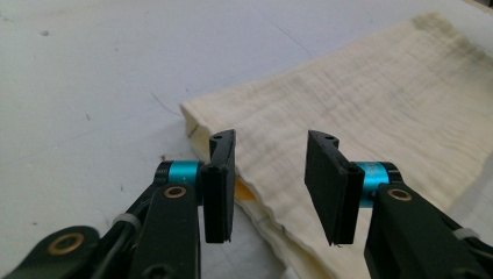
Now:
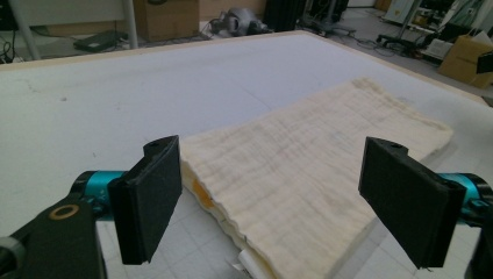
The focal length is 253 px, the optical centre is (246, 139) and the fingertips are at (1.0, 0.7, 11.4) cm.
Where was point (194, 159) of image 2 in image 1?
[215, 121]
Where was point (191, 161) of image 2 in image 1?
[210, 124]
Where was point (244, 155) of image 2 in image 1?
[280, 115]
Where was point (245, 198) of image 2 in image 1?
[282, 174]
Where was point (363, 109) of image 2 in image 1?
[429, 59]
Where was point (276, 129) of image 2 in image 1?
[320, 84]
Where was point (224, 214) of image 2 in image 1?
[257, 199]
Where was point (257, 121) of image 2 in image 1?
[296, 72]
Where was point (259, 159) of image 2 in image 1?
[299, 123]
